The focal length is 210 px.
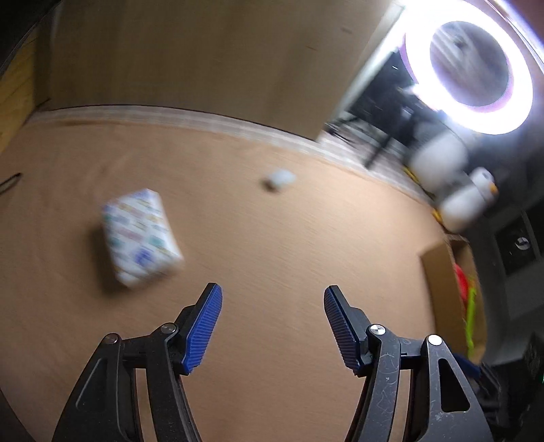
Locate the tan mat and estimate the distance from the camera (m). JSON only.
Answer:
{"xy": [272, 238], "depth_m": 0.220}

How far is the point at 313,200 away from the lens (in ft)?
0.880

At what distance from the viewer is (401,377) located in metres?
0.191

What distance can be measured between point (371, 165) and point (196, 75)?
1.158 feet

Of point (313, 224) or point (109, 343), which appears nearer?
point (109, 343)

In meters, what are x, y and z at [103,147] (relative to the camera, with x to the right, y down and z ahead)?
(-0.219, -0.109, 0.187)

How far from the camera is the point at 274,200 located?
9.61 inches

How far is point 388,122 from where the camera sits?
33.6 centimetres

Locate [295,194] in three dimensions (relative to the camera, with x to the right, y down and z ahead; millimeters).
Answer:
(28, -47, 261)

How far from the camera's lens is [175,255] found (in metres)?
0.152

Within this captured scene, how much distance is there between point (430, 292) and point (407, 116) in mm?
340

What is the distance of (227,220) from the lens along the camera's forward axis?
0.687ft

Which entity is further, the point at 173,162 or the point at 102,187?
the point at 173,162

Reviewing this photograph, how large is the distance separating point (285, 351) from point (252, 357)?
3.1 cm

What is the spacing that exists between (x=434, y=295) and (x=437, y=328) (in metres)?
0.062

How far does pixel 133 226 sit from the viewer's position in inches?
5.61

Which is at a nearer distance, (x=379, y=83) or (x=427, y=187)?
(x=379, y=83)

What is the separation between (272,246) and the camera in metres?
0.215
